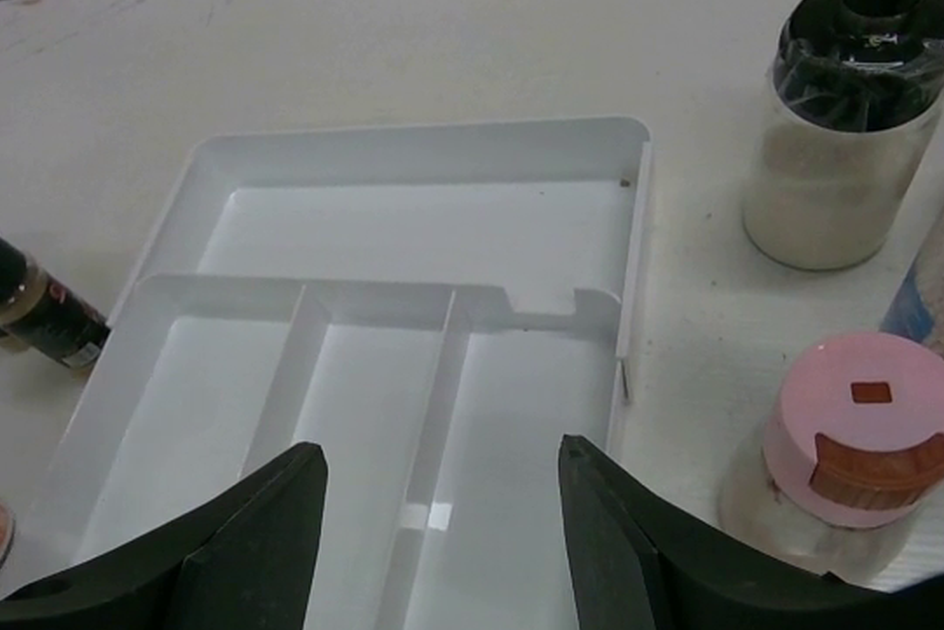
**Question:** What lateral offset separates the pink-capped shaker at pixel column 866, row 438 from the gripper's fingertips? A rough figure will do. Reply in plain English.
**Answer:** Close to 4 inches to the right.

